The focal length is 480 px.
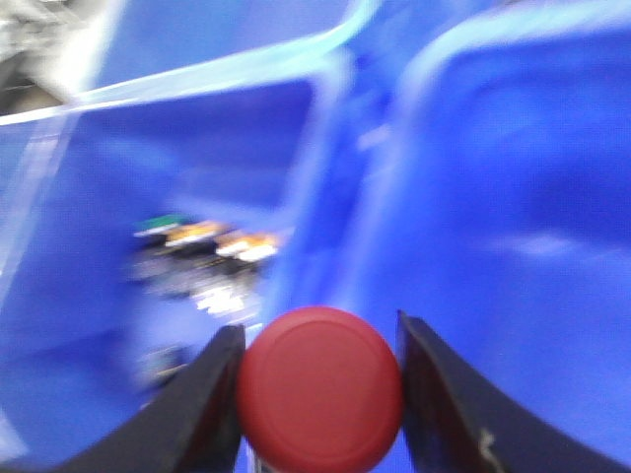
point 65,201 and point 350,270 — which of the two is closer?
point 350,270

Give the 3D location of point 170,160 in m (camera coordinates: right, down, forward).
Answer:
(-0.183, -0.083, 0.624)

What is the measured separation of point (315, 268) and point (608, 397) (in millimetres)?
190

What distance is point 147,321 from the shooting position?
57.8cm

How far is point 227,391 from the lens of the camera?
0.302ft

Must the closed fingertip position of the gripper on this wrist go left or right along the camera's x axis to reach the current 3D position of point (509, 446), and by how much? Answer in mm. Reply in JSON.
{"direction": "right", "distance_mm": 23}

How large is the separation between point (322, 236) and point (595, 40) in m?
0.159

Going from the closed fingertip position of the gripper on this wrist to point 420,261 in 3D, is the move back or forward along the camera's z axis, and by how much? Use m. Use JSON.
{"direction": "forward", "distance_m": 0.141}

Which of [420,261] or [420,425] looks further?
[420,261]

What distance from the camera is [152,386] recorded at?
0.499 meters

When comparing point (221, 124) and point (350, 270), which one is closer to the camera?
point (350, 270)

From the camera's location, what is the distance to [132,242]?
0.612m

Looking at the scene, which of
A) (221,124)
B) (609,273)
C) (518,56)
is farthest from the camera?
(221,124)

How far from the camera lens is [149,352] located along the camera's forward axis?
0.519 meters

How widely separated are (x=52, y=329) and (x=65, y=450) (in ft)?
0.611

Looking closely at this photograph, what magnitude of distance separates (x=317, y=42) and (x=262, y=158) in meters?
0.201

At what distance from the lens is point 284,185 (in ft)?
1.691

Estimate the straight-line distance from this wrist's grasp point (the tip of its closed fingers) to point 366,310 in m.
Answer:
0.115

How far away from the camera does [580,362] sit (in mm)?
303

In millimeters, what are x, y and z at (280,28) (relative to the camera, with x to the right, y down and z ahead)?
(-38, -231, 572)

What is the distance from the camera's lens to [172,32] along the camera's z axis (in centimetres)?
63.5

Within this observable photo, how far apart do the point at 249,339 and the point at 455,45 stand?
17.5 cm

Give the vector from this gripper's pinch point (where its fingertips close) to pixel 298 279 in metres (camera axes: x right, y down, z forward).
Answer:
(-0.011, -0.002, 0.152)

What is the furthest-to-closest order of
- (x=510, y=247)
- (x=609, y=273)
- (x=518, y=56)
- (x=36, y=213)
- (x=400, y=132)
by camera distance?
(x=36, y=213), (x=510, y=247), (x=609, y=273), (x=400, y=132), (x=518, y=56)

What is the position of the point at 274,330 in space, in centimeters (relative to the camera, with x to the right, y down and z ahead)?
(-0.9, 2.5, 11.6)

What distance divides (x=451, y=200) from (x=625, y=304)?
13.1 centimetres

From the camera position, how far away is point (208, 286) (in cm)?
49.8
